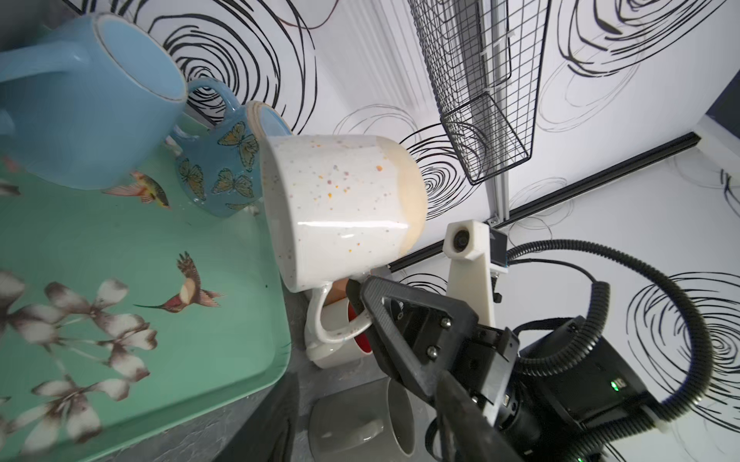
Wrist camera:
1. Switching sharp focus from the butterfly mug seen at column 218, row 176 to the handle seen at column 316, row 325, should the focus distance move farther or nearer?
nearer
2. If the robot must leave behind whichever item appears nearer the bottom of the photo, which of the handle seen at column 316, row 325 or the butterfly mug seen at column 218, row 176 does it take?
the butterfly mug
